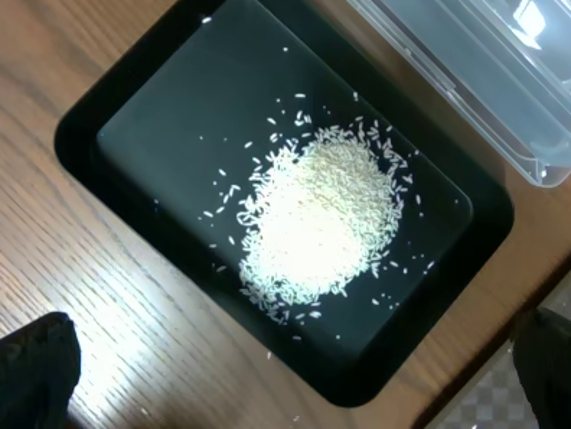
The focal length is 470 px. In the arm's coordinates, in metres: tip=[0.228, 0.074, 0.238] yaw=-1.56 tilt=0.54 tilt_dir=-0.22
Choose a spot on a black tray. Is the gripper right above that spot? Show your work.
Black tray: at (240, 51)
Going straight down, the gripper lands at: (246, 238)
Gap right in the image: about -0.007 m
Gap up in the image: about 0.138 m
Image right, in the arm's axes = (cos(yaw), sin(yaw)) = (cos(-1.56), sin(-1.56)) = (0.011, -1.000)
Image up, in the arm's axes = (-sin(yaw), cos(yaw)) = (1.000, 0.011)
Move = gap right * image right + gap up * image up = -0.007 * (0.011, -1.000) + 0.138 * (1.000, 0.011) = (0.138, 0.009) m
Goal = tip + move = (0.228, 0.074) + (0.138, 0.009) = (0.366, 0.083) m
Length of the move = sqrt(0.138^2 + 0.009^2) = 0.138 m
Lined up (within 0.02 m)? 0.138 >= 0.02, so no
